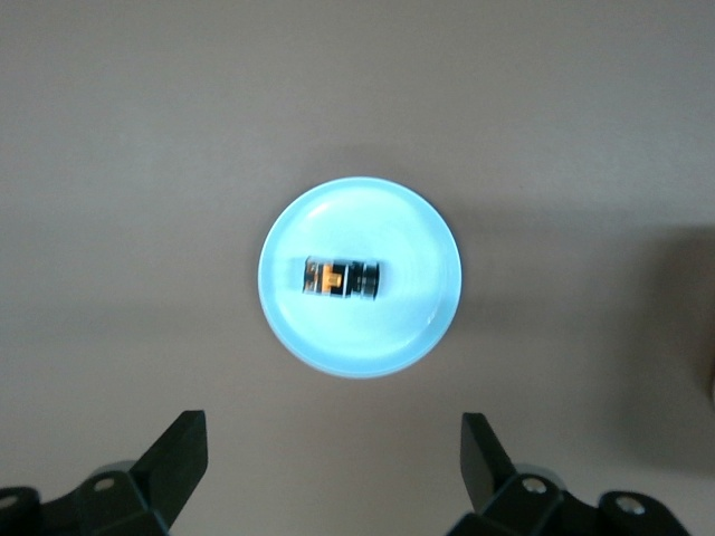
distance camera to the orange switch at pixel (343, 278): 0.382 m
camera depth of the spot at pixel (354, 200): 0.396 m
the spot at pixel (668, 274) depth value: 0.415 m
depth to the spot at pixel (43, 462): 0.451 m
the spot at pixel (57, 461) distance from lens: 0.451 m
